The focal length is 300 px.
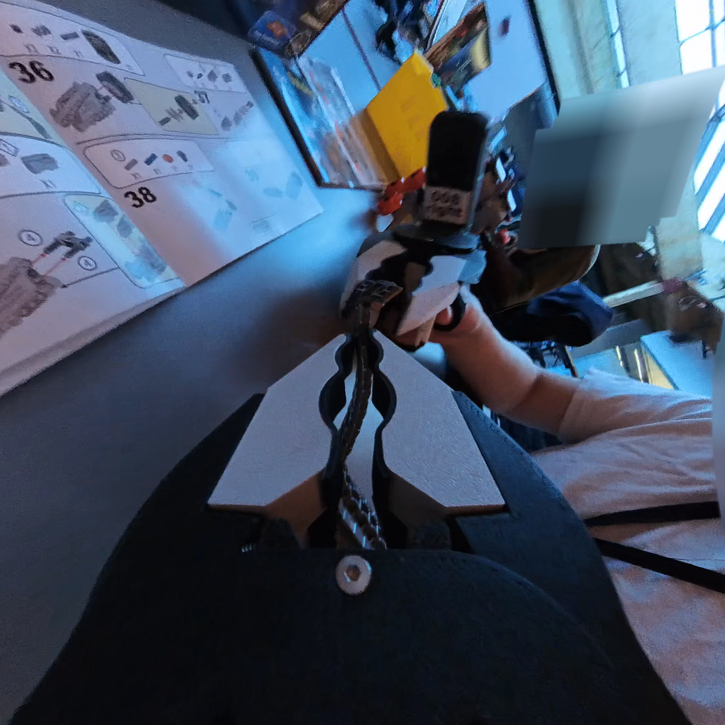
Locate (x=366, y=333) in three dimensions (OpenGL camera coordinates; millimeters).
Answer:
(2, 13, -140)

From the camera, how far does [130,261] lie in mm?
120

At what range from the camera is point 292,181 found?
262 millimetres

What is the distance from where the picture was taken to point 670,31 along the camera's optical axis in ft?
12.740

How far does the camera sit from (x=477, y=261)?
235 mm

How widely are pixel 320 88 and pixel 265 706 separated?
506 mm

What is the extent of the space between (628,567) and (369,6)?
1371 millimetres

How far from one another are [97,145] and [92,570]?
0.170 metres

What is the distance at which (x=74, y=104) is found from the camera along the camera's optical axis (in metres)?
0.131

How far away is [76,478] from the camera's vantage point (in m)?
0.102

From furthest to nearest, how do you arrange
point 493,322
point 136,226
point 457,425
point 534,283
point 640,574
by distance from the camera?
point 493,322
point 534,283
point 640,574
point 136,226
point 457,425

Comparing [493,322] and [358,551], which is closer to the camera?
[358,551]

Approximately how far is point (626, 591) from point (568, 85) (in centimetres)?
672.6

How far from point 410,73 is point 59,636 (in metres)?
0.667

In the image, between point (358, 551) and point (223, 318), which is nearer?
point (358, 551)

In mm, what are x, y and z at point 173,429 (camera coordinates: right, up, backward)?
(-81, -29, -131)

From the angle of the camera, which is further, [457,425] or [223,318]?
[223,318]

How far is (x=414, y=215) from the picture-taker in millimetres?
418

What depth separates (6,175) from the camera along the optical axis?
0.094 m

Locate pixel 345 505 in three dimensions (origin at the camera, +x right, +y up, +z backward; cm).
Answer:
(-0.9, -7.3, -15.5)

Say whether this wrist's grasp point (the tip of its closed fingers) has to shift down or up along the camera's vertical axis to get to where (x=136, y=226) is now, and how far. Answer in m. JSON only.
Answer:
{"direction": "up", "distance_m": 0.048}

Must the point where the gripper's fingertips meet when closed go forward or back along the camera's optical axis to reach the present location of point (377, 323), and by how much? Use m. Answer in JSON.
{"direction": "forward", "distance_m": 0.089}

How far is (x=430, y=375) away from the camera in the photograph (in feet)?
0.340

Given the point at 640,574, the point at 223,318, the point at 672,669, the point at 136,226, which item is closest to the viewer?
the point at 136,226

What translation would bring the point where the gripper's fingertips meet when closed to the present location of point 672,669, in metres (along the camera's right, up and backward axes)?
(0.257, -0.269, -0.099)

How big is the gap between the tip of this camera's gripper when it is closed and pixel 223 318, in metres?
0.077

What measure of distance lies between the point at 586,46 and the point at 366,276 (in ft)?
22.849
